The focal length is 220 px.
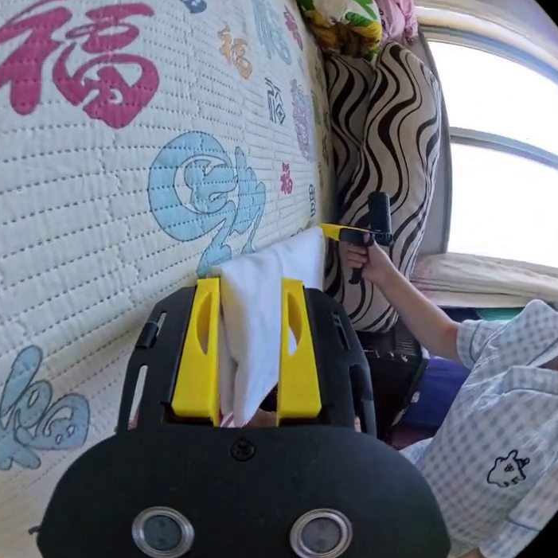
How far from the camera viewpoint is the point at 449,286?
835mm

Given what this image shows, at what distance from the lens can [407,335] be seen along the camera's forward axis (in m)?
0.679

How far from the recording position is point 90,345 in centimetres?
8.7

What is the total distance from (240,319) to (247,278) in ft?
0.110

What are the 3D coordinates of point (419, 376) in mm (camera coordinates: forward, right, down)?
(573, 430, 287)

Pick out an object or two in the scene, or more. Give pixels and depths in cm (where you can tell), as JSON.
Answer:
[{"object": "cream quilt", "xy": [61, 204], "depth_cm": 6.4}, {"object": "zebra-striped pillow", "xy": [389, 122], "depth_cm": 49.4}, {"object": "window", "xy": [517, 146]}, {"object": "white short sleeve", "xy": [257, 329], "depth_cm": 17.8}]

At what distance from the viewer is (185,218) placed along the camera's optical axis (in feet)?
0.462

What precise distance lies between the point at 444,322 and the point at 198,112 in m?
0.561

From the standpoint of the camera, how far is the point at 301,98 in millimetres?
340

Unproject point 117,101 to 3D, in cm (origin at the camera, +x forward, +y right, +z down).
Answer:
(7.4, -8.1, -9.4)

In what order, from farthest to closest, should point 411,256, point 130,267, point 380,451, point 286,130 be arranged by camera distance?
point 411,256 → point 286,130 → point 130,267 → point 380,451

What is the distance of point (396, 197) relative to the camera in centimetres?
53.7

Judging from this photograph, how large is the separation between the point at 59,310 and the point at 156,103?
5.04 inches

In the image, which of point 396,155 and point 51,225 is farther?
point 396,155

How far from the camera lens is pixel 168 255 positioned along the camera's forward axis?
13.2cm

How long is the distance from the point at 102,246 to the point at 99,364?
0.066 m

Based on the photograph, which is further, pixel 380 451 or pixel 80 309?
pixel 80 309

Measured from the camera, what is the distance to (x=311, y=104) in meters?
0.418
